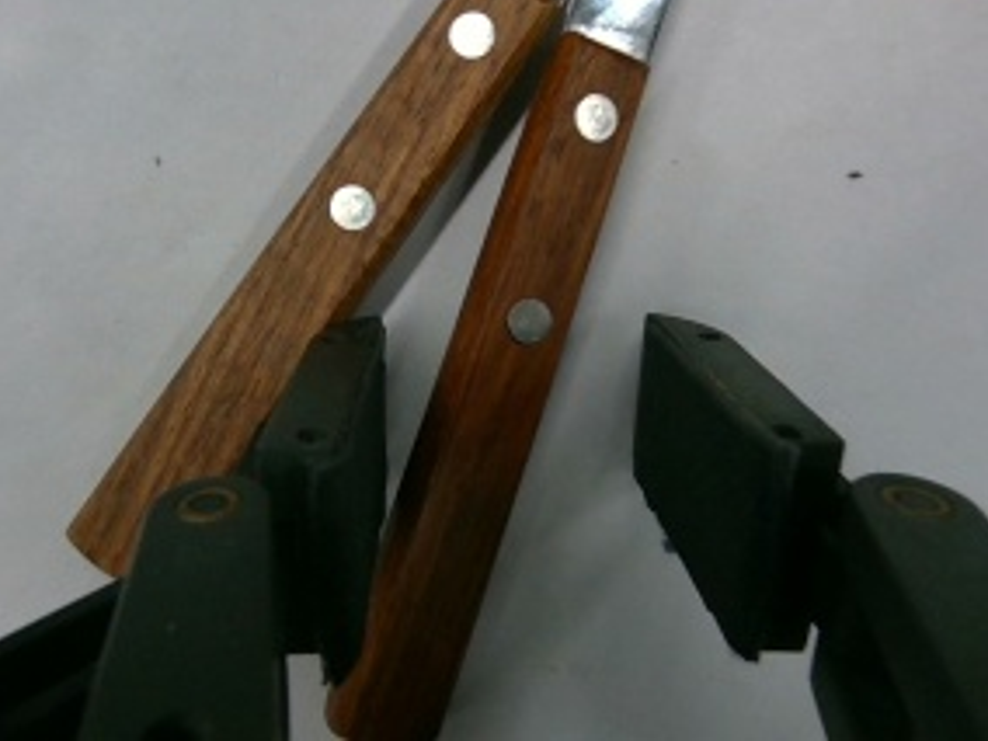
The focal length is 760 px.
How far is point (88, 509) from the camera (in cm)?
10.1
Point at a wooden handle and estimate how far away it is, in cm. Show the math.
Pixel: (464, 471)
Edge pixels: (439, 379), (542, 412)
Span in the image = √((542 - 439)² + (412 - 379)²) = 108 px
Actual span ≈ 1.4 cm
Depth = focal length · actual span / span in the image = 760 · 1.4 / 108 = 9.9 cm
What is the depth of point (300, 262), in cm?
9.9
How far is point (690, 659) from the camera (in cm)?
10.7
